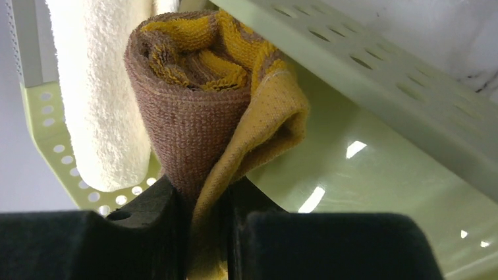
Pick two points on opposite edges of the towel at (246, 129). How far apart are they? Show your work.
Real size ~ 5.1 cm
Edge pixels: (157, 156), (307, 112)
Size in the image = sqrt((307 - 157)**2 + (156 - 112)**2) = 156 px
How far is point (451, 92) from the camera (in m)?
0.09
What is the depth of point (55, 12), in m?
0.15
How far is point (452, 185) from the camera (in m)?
0.12
